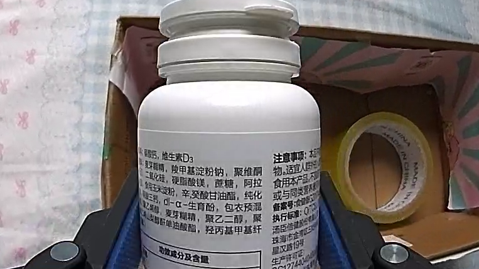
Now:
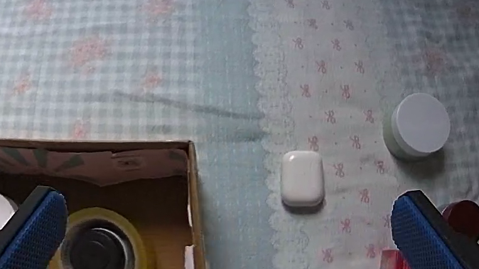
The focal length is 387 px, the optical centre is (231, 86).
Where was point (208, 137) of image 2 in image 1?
hidden
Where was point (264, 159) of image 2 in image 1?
hidden
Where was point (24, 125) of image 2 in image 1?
hidden
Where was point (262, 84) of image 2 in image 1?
[465, 10]
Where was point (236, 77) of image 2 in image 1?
[447, 0]
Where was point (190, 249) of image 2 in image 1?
out of view
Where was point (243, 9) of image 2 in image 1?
out of view
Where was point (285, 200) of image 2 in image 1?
out of view
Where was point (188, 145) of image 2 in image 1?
out of view
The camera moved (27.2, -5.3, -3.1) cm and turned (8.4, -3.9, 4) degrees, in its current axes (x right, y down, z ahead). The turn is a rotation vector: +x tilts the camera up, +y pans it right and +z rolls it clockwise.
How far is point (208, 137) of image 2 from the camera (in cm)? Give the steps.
In image 1: hidden, so can't triangulate
Estimated depth ≈ 39.5 cm
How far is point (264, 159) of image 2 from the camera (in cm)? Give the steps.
In image 1: hidden, so can't triangulate
Estimated depth ≈ 38.8 cm
